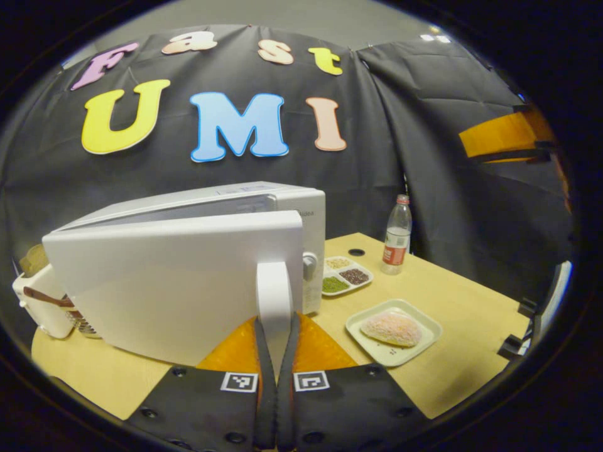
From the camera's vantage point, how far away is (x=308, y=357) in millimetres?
81

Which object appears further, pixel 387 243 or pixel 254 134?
pixel 254 134

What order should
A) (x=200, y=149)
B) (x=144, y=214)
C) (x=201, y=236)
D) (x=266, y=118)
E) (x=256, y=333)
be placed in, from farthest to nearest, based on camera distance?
1. (x=266, y=118)
2. (x=200, y=149)
3. (x=144, y=214)
4. (x=201, y=236)
5. (x=256, y=333)

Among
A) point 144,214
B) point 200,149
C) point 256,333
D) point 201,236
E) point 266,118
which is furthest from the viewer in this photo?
point 266,118

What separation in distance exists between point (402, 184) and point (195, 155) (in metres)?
0.916

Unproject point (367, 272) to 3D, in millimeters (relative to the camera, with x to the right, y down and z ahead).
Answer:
(171, 133, 479)

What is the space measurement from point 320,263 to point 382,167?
30.14 inches

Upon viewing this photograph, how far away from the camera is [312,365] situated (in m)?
0.074

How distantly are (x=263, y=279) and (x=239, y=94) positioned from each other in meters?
0.729

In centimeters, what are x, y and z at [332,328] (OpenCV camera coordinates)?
(6.4, 21.5, 32.6)

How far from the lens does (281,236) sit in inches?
5.70

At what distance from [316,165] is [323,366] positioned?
779 millimetres

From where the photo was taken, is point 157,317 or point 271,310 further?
point 157,317

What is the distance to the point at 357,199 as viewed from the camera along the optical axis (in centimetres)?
89.1

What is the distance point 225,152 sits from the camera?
58.1cm

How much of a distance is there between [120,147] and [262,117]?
1.636ft

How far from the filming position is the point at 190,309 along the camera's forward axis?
145 mm

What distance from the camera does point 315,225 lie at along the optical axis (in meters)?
0.287

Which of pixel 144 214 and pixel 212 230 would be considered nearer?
pixel 212 230

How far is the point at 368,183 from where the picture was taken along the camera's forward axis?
35.25 inches

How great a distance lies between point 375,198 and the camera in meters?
0.922

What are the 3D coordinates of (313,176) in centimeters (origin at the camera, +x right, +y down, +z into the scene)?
(4.9, -22.0, 76.8)

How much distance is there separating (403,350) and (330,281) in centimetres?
25.4
